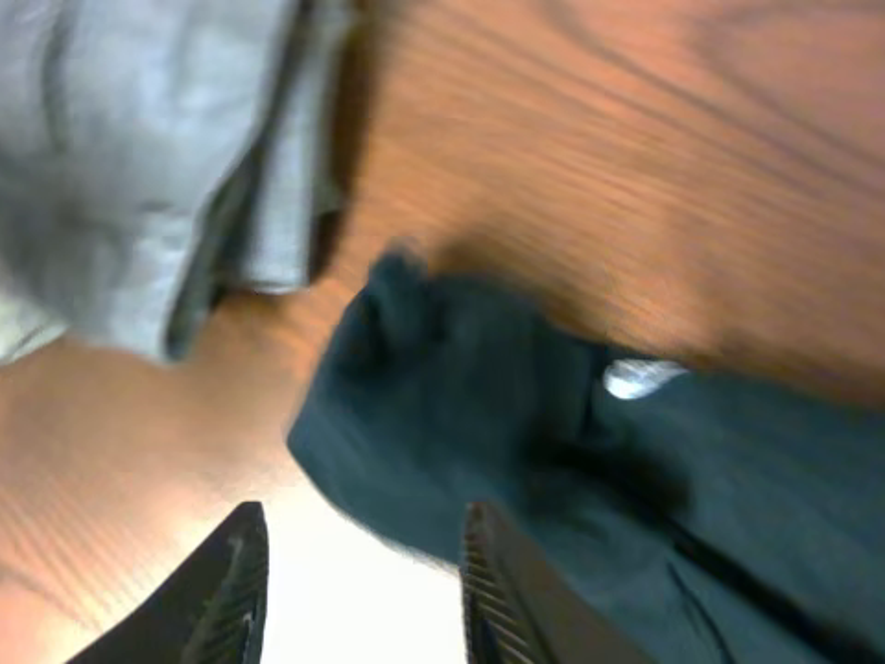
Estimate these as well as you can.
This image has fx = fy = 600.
<question>The cloth at x=83, y=135: lateral and vertical shift needed to align the TCP in metres? Count left and down as positive.</question>
<answer>(+0.135, -0.037)</answer>
<question>How far forward must the end effector still travel before its fingertips draw even with the cloth at x=83, y=135 in metres?</question>
<answer>0.224</answer>
